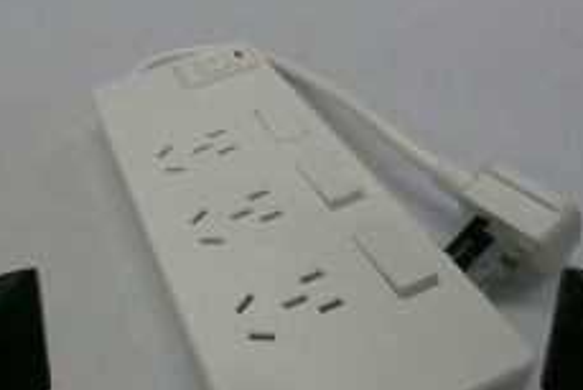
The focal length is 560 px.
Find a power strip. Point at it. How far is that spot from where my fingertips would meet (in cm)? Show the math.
Where the fingertips would meet: pixel (287, 284), depth ~ 11.2 cm
Power strip: pixel (362, 358), depth ~ 15.6 cm
Ahead = object depth - fingertip depth = 15.6 - 11.2 = 4.4 cm
Right of the fingertips ~ 2.5 cm
Down from the fingertips ~ 2.3 cm
Total distance = sqrt(ahead**2 + right**2 + down**2) = sqrt(4.4**2 + 2.5**2 + 2.3**2) = 5.6 cm
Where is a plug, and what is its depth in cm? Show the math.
Position in the image: (535, 220)
Edges: (508, 166), (535, 270)
Size in pixels = sqrt((535 - 508)**2 + (270 - 166)**2) = 107 px
Real size ~ 3.5 cm
Depth = focal length * real size / size in pixels = 560 * 3.5 / 107 = 18.3 cm
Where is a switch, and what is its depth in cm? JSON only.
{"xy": [400, 261], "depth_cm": 17.4}
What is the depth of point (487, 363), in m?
0.15
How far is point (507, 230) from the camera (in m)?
0.18
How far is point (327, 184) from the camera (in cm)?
20.2
